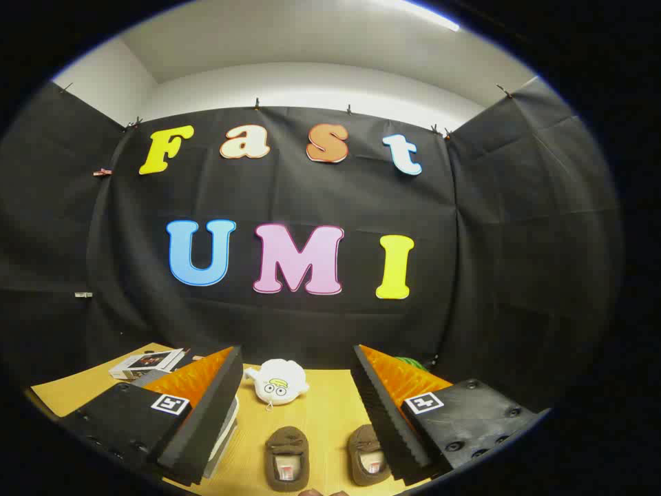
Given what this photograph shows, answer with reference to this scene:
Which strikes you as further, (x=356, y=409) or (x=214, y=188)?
(x=214, y=188)

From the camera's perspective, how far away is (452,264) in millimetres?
1009

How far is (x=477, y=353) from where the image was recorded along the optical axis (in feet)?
2.49

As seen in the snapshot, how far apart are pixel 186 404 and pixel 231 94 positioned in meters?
1.57

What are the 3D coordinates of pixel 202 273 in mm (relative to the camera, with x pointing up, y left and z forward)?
(-121, 531, 825)

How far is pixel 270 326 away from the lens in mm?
838

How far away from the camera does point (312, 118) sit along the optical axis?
981mm

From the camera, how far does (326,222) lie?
3.015ft

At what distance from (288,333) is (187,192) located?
84.2cm

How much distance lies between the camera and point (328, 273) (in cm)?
89.9

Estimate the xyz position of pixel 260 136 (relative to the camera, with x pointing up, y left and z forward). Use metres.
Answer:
(0.622, 0.316, 0.929)

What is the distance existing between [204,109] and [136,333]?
1.45 m

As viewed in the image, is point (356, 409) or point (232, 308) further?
point (232, 308)

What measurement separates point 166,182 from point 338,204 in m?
0.83

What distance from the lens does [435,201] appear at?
3.370 feet

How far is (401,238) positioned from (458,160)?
26.65 inches

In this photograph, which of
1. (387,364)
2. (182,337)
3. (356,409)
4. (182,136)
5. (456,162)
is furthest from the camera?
(456,162)

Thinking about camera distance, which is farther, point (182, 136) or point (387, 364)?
point (182, 136)

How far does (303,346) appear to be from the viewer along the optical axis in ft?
2.79

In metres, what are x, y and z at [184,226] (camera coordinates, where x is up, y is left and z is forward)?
(0.113, 0.631, 0.833)

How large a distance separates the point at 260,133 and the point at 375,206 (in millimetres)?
681

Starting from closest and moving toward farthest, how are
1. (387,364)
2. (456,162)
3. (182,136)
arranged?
(387,364)
(182,136)
(456,162)

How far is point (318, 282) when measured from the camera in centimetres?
88.9
